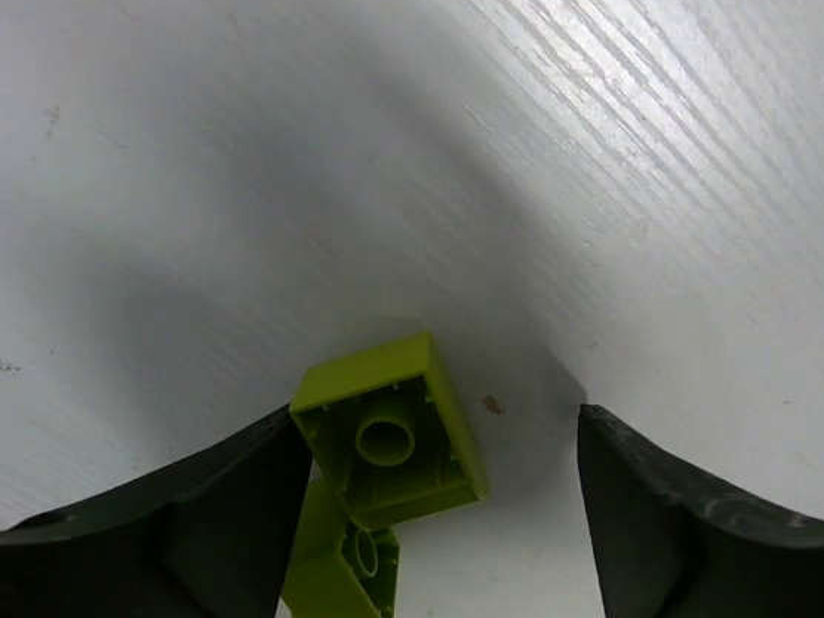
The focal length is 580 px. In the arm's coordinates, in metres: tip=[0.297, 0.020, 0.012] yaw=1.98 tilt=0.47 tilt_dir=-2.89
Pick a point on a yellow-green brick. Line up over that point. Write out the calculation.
Yellow-green brick: pixel (389, 432)
Going straight down, the gripper lands at: (442, 416)
Gap right in the picture ~ -0.012 m
Gap up in the picture ~ 0.004 m
Picture right, in the arm's axes = (cos(yaw), sin(yaw)) = (cos(1.98), sin(1.98)) = (-0.398, 0.917)
Picture up, in the arm's axes = (-sin(yaw), cos(yaw)) = (-0.917, -0.398)
Move = gap right * picture right + gap up * picture up = -0.012 * (-0.398, 0.917) + 0.004 * (-0.917, -0.398) = (0.001, -0.013) m
Target = tip + move = (0.297, 0.020) + (0.001, -0.013) = (0.298, 0.007) m
Length of the move = sqrt(0.001**2 + (-0.013)**2) = 0.013 m
Already lined up (within 0.02 m)? 0.013 < 0.02, so yes
